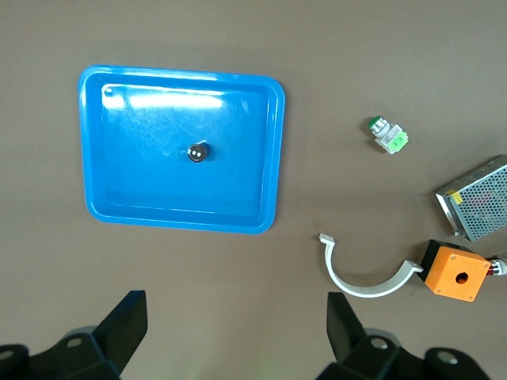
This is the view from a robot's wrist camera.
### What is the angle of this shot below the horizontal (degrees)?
76

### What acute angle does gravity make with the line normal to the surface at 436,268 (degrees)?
85

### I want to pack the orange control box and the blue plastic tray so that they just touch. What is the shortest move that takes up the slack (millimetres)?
285

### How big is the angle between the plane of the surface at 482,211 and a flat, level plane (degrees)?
1

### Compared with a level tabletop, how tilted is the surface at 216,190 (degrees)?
0

